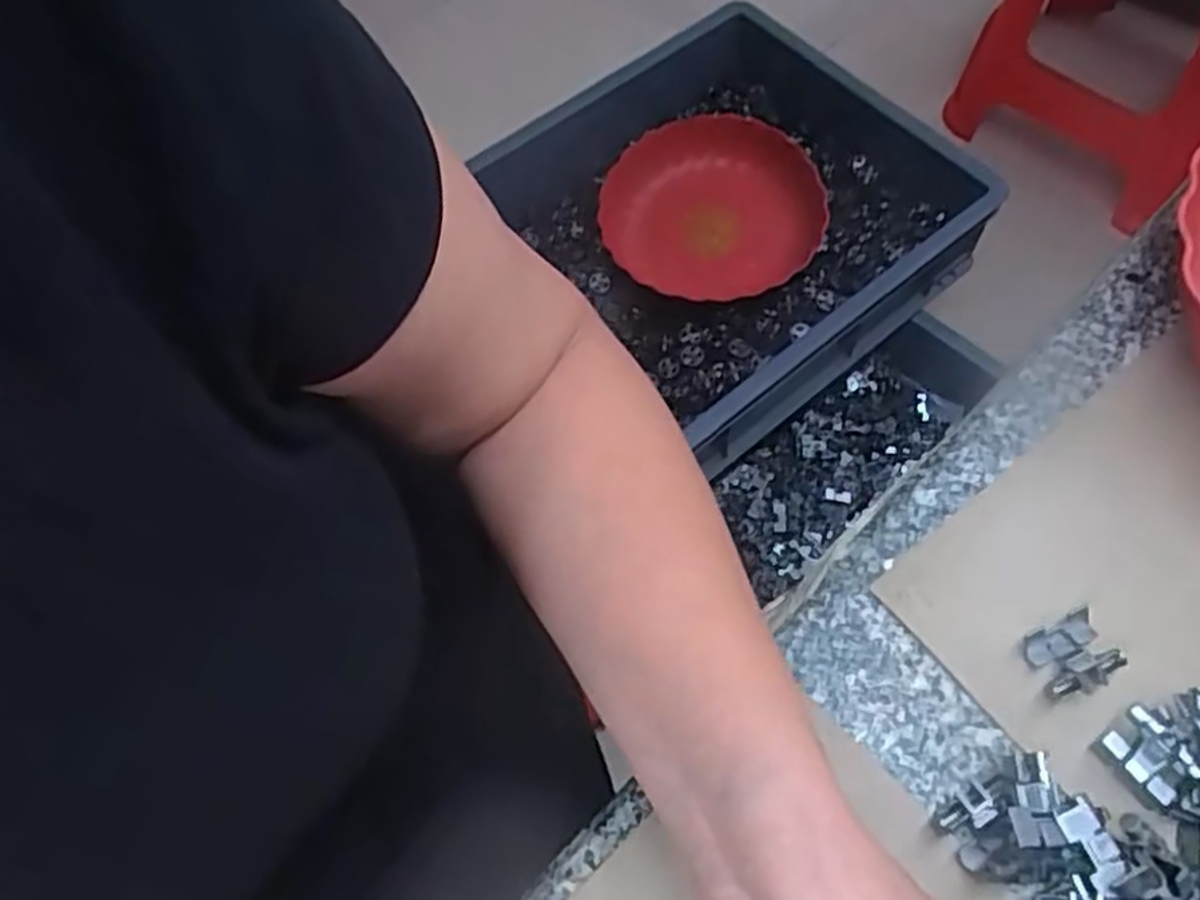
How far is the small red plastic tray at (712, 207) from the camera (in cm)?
113.3
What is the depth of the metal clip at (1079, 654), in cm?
33.0
